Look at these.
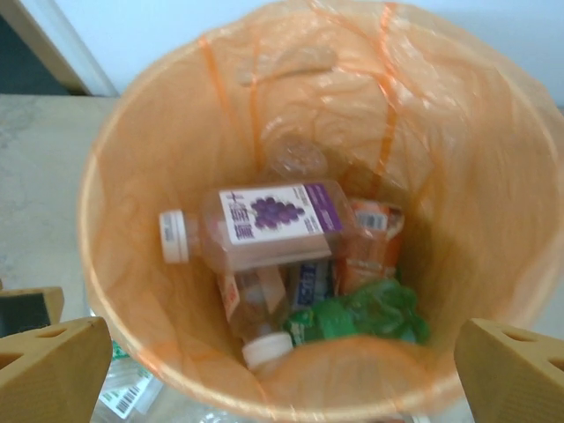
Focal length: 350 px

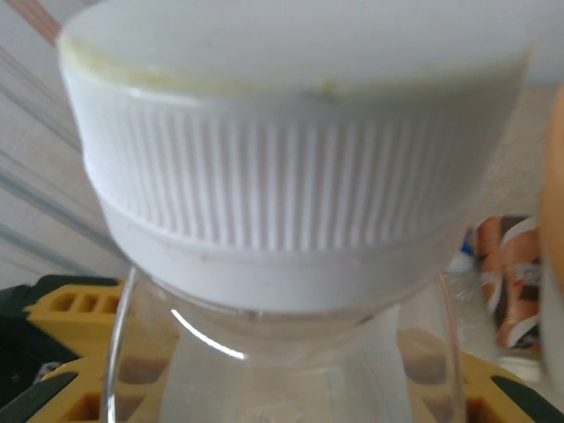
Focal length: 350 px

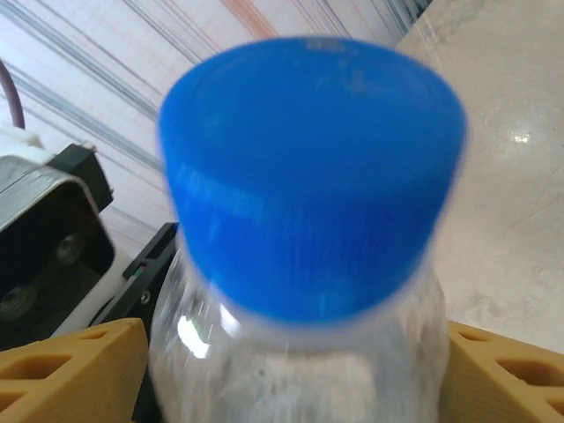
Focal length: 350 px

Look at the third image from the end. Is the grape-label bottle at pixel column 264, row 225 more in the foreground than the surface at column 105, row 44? yes
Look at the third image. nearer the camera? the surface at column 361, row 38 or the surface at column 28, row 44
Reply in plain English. Between the surface at column 361, row 38 and the surface at column 28, row 44, the one closer to the camera is the surface at column 28, row 44.
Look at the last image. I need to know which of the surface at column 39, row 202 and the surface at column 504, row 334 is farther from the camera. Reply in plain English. Comparing the surface at column 39, row 202 with the surface at column 504, row 334, the object at greater depth is the surface at column 504, row 334.
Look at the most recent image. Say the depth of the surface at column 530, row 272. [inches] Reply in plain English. The distance between the lens and the surface at column 530, row 272 is 13.3 inches.
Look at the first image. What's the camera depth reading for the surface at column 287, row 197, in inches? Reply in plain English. The camera is separated from the surface at column 287, row 197 by 11.5 inches.
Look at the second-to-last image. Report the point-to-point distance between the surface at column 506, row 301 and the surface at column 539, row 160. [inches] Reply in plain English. Measured point to point, the surface at column 506, row 301 and the surface at column 539, row 160 are 8.8 inches apart.
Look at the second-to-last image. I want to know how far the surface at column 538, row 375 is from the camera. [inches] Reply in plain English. Seen from the camera, the surface at column 538, row 375 lies at a depth of 12.6 inches.
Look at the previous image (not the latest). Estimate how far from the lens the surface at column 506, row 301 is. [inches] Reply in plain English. The estimated depth of the surface at column 506, row 301 from the camera is 13.4 inches.
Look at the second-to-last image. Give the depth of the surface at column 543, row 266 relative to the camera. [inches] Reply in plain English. Looking through the camera, the surface at column 543, row 266 is about 13.4 inches away.
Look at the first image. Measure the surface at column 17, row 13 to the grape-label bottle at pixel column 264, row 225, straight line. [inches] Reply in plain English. A string stretched from the surface at column 17, row 13 to the grape-label bottle at pixel column 264, row 225 would measure 24.8 inches.
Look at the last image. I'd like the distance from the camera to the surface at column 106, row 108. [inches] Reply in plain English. The distance from the camera to the surface at column 106, row 108 is 21.2 inches.
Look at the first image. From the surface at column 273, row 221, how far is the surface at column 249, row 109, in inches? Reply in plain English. The actual distance between the surface at column 273, row 221 and the surface at column 249, row 109 is close to 4.3 inches.
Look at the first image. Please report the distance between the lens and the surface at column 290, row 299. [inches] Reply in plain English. The surface at column 290, row 299 is at a depth of 13.7 inches.
